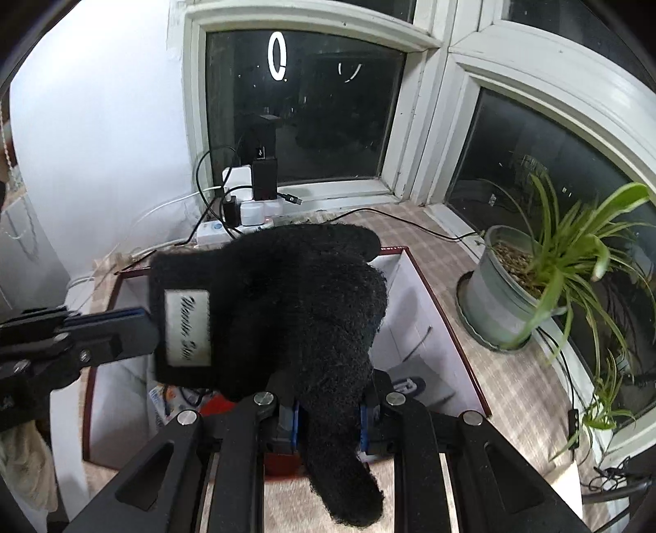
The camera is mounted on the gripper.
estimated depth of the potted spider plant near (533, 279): 25.2 centimetres
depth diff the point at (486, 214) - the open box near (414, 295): 17.9 centimetres
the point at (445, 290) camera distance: 36.8 centimetres
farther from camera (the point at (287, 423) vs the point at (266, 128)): the point at (266, 128)
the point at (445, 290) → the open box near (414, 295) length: 15.6 centimetres
